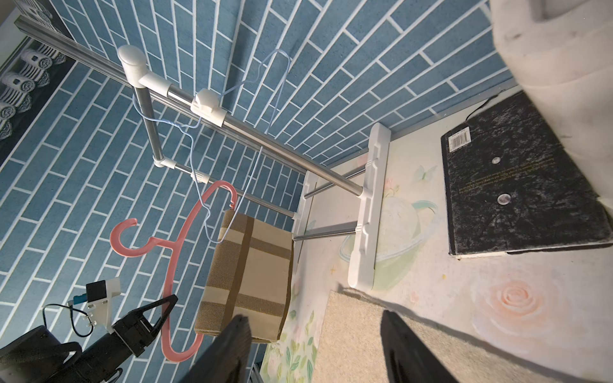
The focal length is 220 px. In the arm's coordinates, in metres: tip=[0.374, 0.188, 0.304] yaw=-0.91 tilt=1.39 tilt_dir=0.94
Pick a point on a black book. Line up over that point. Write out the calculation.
Black book: at (522, 200)
Where the gripper would land: (558, 381)
Offset right in the image ≈ 0.074 m, ignoring height (the point only appears left of the landing spot because of the viewpoint)
Offset up in the image ≈ 0.160 m
Image right, in the arm's axes = (cos(yaw), sin(yaw)) = (cos(-0.91), sin(-0.91)) = (0.614, -0.790)
Image up, in the arm's axes = (-sin(yaw), cos(yaw)) = (0.790, 0.614)
Move = offset right * image right + offset up * image up = 0.074 * (0.614, -0.790) + 0.160 * (0.790, 0.614) = (0.172, 0.040) m
New position = tip + move = (0.374, 0.188) + (0.172, 0.040) = (0.546, 0.228) m
Length of the move = sqrt(0.172^2 + 0.040^2) = 0.177 m
Lined up to begin with (within 0.02 m)? 0.177 >= 0.02, so no
